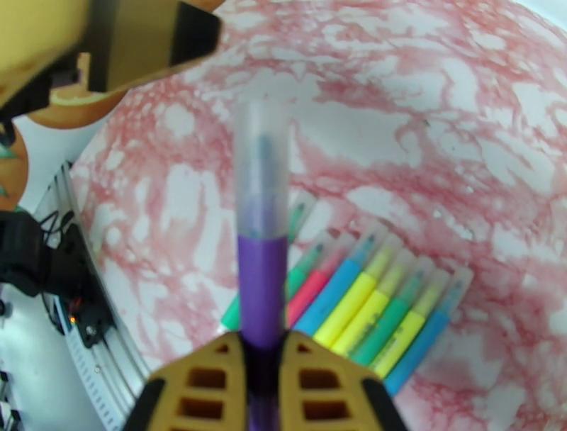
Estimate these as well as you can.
- Could you estimate how far the surface at (x=397, y=28) is from the camera?
a. 73.3 cm
b. 18.1 cm
c. 28.9 cm
d. 46.0 cm
- c
- So how far away from us is the surface at (x=488, y=196) in this picture?
a. 4.2 cm
b. 38.9 cm
c. 18.6 cm
d. 8.9 cm
- c
- Any idea how far the surface at (x=337, y=160) is from the surface at (x=488, y=196)?
a. 35.8 cm
b. 22.4 cm
c. 14.0 cm
- c
